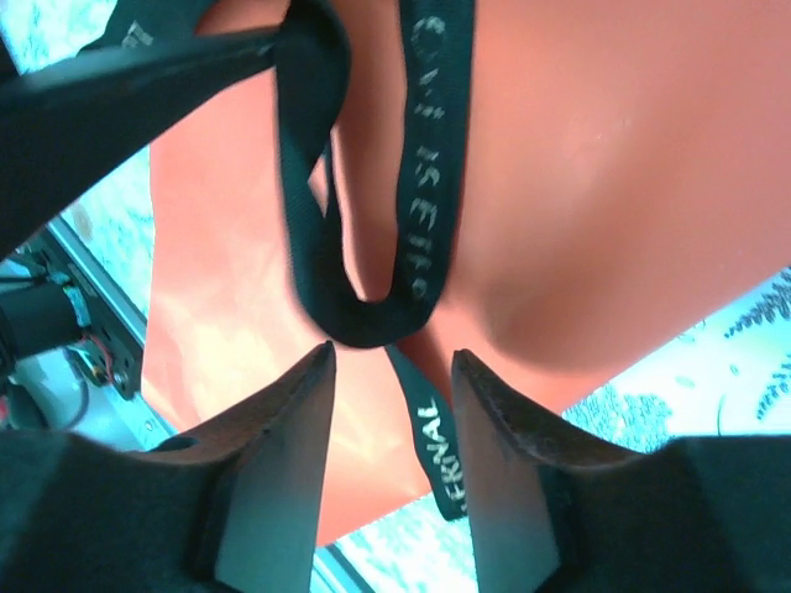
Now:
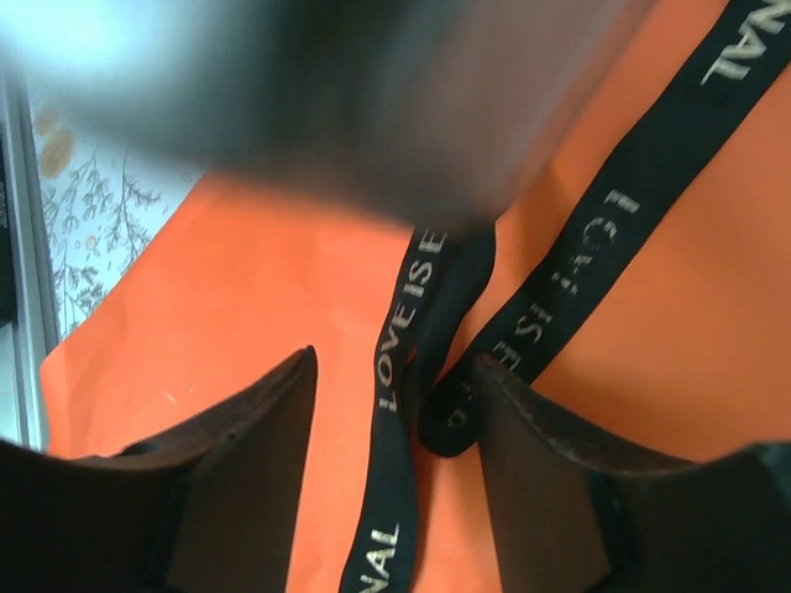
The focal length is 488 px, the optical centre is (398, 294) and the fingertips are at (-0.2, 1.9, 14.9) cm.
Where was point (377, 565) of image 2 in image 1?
[433, 435]
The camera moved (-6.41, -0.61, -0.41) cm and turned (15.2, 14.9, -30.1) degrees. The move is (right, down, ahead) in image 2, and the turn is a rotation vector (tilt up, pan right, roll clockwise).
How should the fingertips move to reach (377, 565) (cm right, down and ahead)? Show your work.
Match in image 1: (433, 435)
Lens distortion: small
Without the rotation = (433, 435) rotated by (-15.2, -14.9, 30.1) degrees = (180, 556)
Parallax in x = 180 - 377 = -197 px
Pixels from centre = 180 - 398 = -218 px
Depth = (focal length * move right - pixels from centre * move ahead) / parallax = (488 * (-6.41) - (-218) * (-0.41)) / (-197) = (-3128.08 - 89.38) / (-197) = -3217.46 / (-197) = 16.3 cm
Right of the camera = (x - centre x) * depth / focal length = (377 - 398) * 16.3 / 488 = -0.7 cm
Down from the camera = (y - centre y) * depth / focal length = (565 - 294) * 16.3 / 488 = 9.1 cm
From the fingertips = (right, down, depth) - fingertips = (-0.7, 9.1, 16.3) - (-0.2, 1.9, 14.9) = (-0.5, 7.2, 1.4) cm
Between the fingers? no
